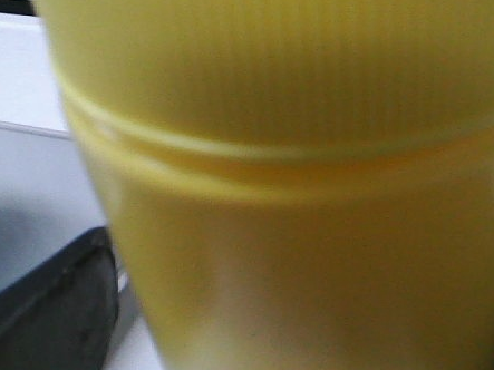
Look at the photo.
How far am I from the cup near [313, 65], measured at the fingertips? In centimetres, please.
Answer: Estimated at 5 cm.
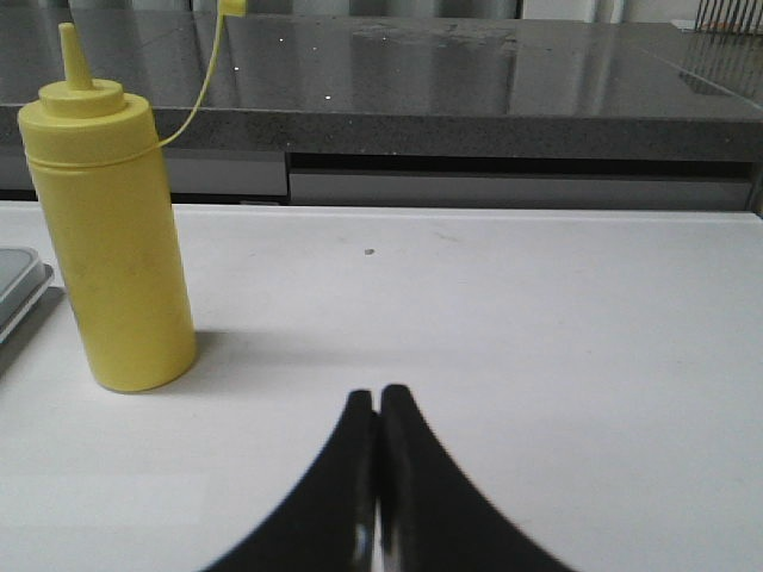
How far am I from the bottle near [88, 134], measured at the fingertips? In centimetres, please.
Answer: Estimated at 23 cm.
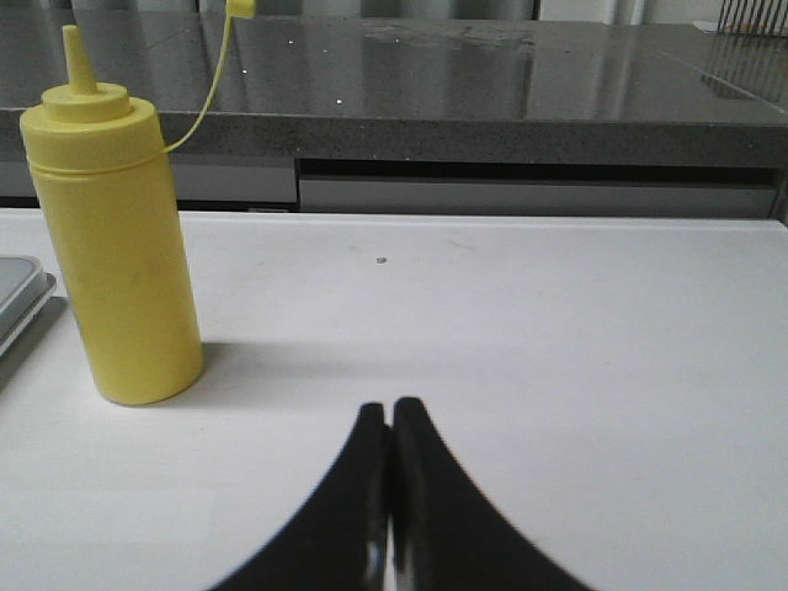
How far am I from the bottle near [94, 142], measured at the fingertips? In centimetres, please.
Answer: Estimated at 23 cm.
